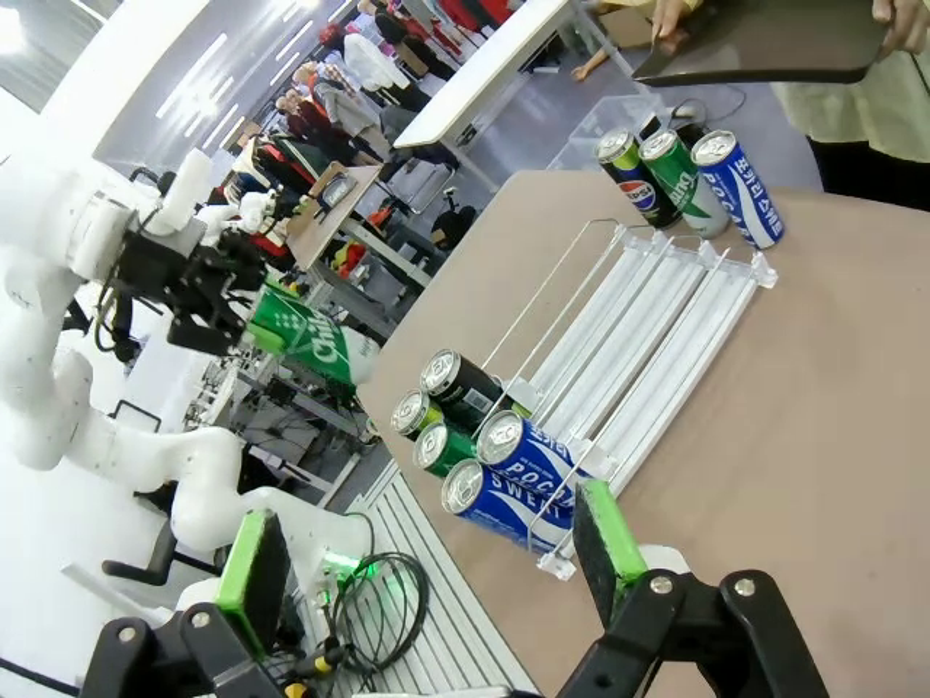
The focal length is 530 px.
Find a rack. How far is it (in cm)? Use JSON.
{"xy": [608, 388], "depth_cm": 57.4}
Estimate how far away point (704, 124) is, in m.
2.09
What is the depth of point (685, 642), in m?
0.09
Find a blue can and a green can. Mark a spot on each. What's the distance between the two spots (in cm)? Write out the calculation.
Blue can: pixel (515, 450), depth ≈ 43.3 cm
Green can: pixel (441, 447), depth ≈ 51.1 cm
Difference across the image ≈ 6.6 cm
Depth difference = 51.1 - 43.3 = 7.8 cm
Total distance = √(difference across the image² + depth difference²) = √(6.6² + 7.8²) = 10.2 cm
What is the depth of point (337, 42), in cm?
429.1
